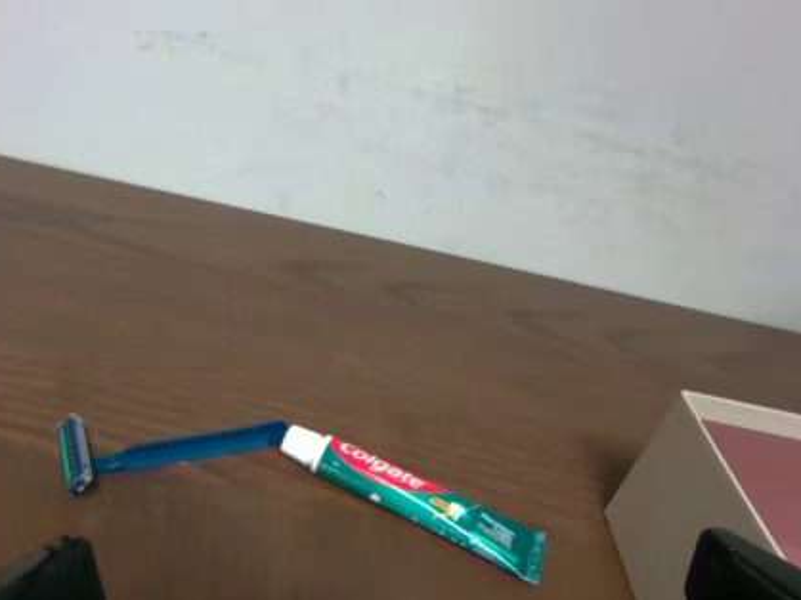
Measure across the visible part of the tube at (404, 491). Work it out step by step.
True span: about 14.5 cm
Edge pixels: (286, 432), (539, 559)
Span in the image = sqrt((539 - 286)^2 + (559 - 432)^2) = 283 px
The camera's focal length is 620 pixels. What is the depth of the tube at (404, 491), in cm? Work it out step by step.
Depth = focal length * true span / span in the image = 620 * 14.5 / 283 = 31.8 cm
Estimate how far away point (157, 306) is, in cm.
43.3
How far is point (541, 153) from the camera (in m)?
0.572
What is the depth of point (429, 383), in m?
0.433
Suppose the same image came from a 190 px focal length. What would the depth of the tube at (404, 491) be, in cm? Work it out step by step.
Depth = focal length * true span / span in the image = 190 * 14.5 / 283 = 9.7 cm
